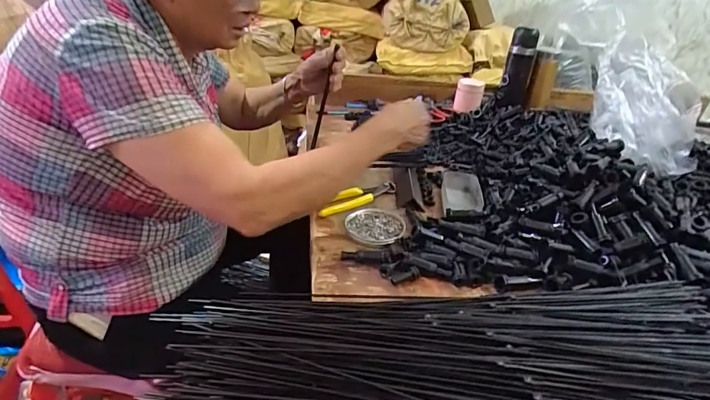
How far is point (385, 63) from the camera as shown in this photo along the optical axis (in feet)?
6.993

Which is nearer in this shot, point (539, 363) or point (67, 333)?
point (539, 363)

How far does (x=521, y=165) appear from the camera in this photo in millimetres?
793

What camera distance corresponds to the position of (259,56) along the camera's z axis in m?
2.217

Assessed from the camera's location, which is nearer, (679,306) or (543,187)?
(679,306)

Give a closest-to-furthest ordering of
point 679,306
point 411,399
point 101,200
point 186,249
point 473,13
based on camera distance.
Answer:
point 411,399
point 679,306
point 101,200
point 186,249
point 473,13

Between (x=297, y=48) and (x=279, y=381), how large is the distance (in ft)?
6.915

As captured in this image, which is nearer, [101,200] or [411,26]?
[101,200]

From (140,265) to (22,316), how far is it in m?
0.742

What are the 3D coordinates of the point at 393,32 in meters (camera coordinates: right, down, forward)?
(0.195, -0.837, 2.216)

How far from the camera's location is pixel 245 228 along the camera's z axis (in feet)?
1.907

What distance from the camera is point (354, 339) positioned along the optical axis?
0.445 metres

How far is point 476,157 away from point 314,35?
158.4cm

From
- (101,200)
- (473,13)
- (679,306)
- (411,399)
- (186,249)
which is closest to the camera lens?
(411,399)

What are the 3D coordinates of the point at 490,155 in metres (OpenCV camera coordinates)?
(0.276, -0.090, 0.902)

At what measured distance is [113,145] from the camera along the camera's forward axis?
559 mm

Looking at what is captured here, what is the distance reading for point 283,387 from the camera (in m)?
0.408

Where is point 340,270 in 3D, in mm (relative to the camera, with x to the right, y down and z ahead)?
(-20, 95, 596)

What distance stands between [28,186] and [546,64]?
1.101 metres

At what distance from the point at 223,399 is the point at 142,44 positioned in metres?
0.420

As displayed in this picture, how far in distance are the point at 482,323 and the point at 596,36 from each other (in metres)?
2.111

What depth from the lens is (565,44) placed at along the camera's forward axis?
7.009 feet

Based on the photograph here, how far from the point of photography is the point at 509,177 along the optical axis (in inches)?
30.32
